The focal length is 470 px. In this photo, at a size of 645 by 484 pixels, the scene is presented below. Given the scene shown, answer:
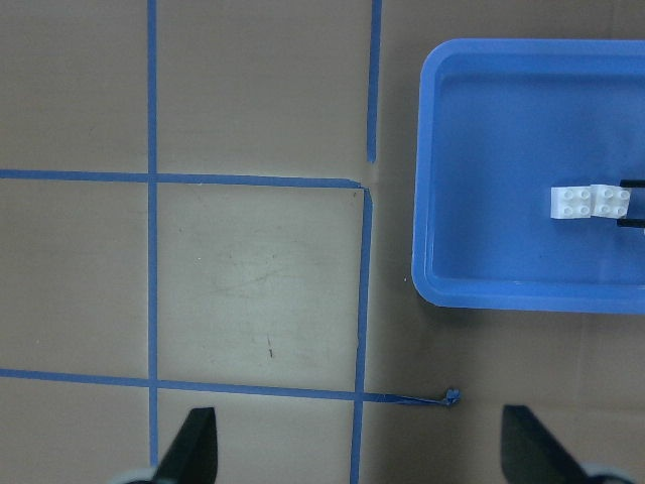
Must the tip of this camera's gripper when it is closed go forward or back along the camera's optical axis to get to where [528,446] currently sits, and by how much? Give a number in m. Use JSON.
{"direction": "back", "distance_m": 0.034}

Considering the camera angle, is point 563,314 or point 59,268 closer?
point 563,314

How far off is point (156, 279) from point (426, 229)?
0.309 metres

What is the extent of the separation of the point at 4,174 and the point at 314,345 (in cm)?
40.9

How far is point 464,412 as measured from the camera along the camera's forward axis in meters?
0.526

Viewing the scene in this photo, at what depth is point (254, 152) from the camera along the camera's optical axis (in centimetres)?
51.3

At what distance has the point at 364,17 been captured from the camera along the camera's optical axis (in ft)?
1.605

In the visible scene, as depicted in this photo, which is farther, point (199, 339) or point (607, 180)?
point (199, 339)

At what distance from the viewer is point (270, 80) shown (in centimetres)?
50.3

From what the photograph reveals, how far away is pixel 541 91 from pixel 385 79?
0.528 ft

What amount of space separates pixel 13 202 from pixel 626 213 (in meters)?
0.671

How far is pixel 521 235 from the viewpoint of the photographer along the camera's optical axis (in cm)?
49.8

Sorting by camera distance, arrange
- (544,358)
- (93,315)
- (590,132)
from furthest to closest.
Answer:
(93,315) → (544,358) → (590,132)

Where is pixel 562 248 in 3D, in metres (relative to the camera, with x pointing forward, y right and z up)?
(0.496, 0.251, -0.008)

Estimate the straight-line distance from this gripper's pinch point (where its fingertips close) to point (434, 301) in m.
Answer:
0.337

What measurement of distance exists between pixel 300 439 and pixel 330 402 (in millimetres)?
57

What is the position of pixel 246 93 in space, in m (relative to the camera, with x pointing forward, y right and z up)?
(0.507, -0.087, 0.161)

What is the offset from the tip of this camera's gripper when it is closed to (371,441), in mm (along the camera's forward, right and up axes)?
(377, 39, -172)

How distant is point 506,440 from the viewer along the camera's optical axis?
0.142m

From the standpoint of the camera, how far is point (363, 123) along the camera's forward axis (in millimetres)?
500

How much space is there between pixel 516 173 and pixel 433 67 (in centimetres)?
14.2

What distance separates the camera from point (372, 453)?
1.769ft

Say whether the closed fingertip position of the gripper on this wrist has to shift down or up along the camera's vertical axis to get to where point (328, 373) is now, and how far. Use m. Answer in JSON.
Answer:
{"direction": "down", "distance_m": 0.093}

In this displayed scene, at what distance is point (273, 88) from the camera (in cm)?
50.4

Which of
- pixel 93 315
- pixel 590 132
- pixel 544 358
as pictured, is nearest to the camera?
pixel 590 132

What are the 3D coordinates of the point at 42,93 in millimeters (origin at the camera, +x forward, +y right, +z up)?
(524, -320, 167)
